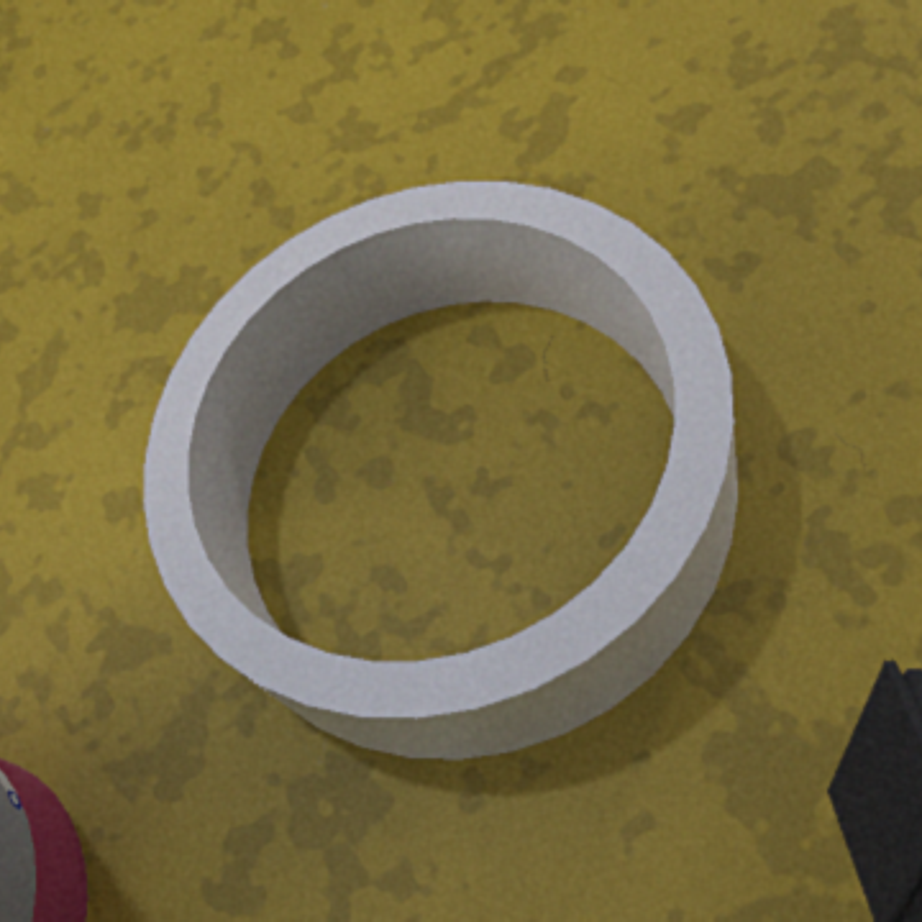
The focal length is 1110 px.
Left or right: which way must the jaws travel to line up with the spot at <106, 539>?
left
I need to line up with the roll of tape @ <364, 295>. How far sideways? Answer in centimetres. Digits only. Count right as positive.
-0.2
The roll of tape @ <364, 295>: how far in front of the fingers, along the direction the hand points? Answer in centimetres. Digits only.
9.8
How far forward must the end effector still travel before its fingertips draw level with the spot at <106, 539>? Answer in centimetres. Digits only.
7.4
